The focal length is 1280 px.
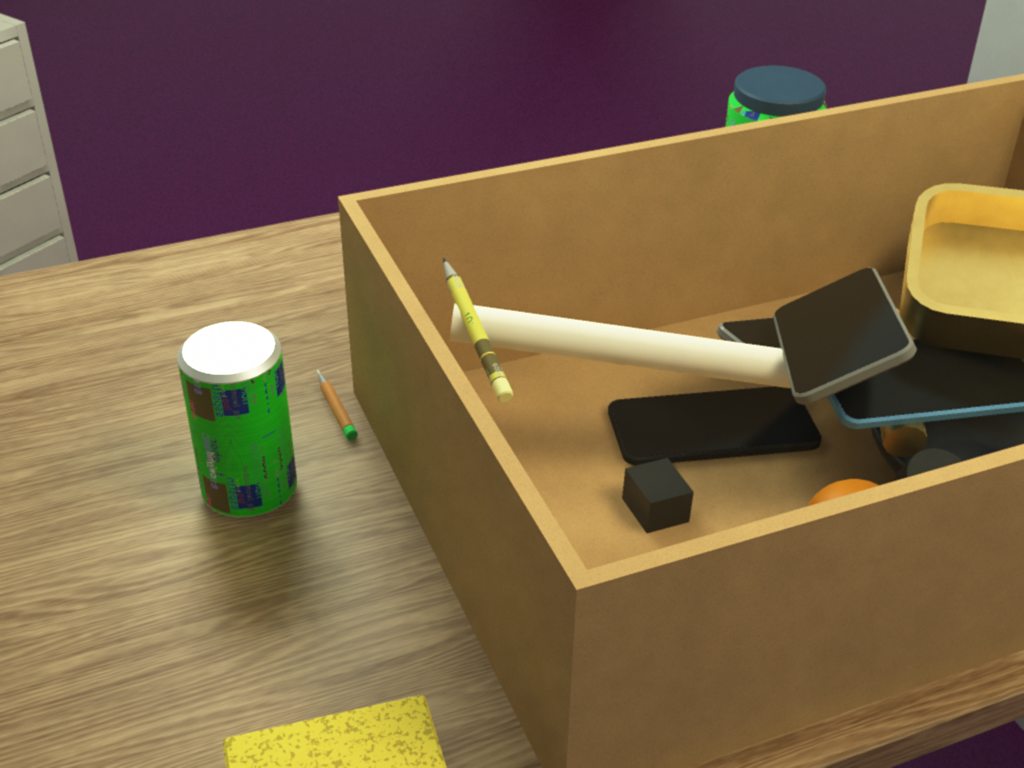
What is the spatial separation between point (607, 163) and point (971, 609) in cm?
40.7

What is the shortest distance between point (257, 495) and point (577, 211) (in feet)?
1.035

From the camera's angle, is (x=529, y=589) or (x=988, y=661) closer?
(x=529, y=589)

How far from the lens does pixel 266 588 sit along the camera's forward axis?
823 millimetres

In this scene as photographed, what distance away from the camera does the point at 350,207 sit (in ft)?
2.871

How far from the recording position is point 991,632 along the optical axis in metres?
0.761

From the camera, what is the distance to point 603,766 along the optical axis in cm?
68.4

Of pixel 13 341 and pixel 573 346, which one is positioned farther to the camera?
pixel 13 341

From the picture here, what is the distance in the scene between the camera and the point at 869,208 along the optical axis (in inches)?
42.26

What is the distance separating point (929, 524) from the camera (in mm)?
671

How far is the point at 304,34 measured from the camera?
3.409 metres

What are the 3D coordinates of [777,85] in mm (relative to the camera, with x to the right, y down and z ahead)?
(239, -269, 1158)

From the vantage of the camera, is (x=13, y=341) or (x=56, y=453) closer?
(x=56, y=453)

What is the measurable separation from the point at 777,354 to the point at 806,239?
0.843 feet

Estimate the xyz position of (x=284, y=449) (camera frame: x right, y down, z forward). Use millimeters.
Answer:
(-152, 44, 860)

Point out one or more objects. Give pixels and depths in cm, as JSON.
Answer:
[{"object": "phone", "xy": [841, 336], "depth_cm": 81.3}]

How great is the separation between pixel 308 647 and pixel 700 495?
0.290 m

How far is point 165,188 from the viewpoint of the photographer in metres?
2.725
